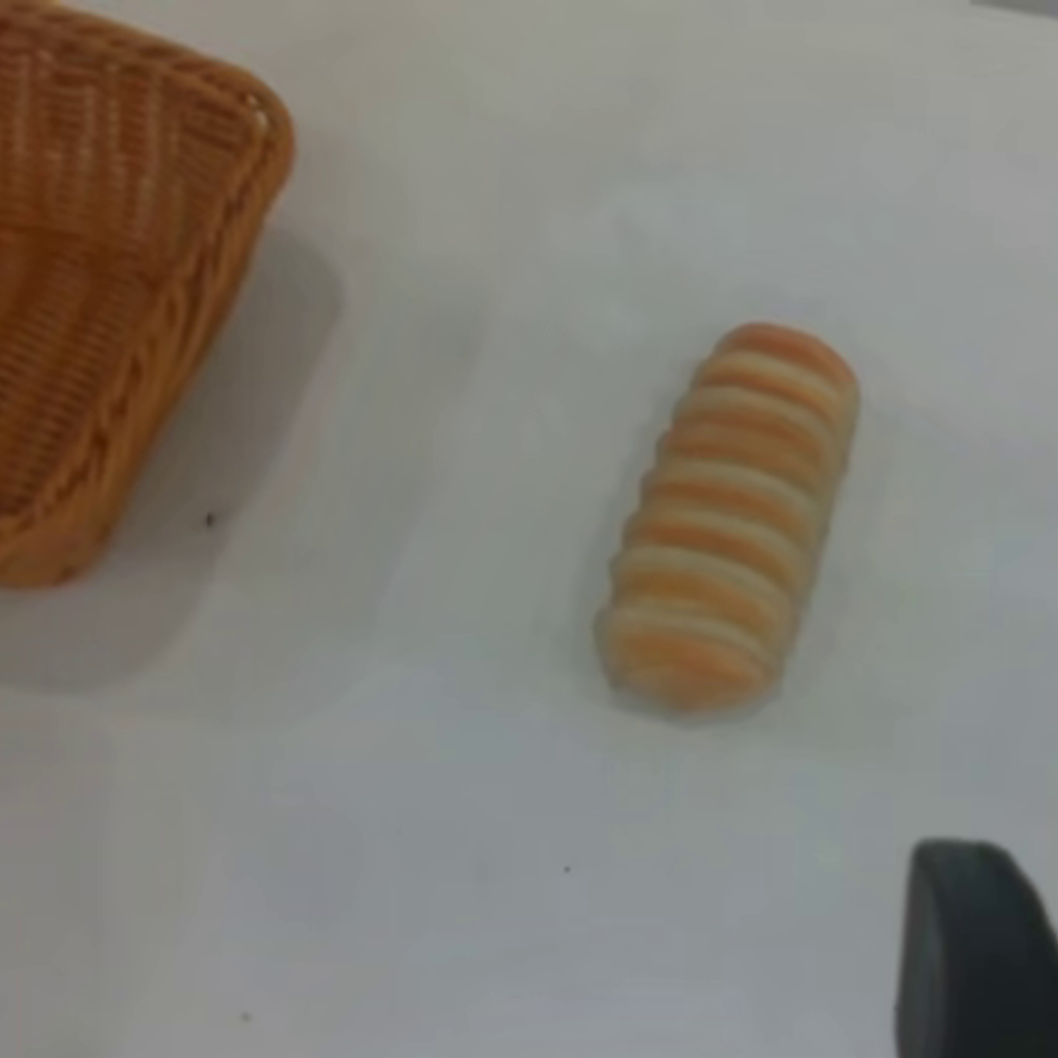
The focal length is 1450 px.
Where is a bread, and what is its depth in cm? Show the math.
Pixel: (732, 523)
Endpoints: (667, 711), (794, 329)
Apparent size = sqrt((794 - 667)^2 + (711 - 329)^2) = 403 px
Physical size: about 14.1 cm
Depth = focal length * physical size / apparent size = 1450 * 14.1 / 403 = 50.7 cm
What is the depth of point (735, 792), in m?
0.47
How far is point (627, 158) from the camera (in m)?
0.60
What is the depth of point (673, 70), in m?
0.62
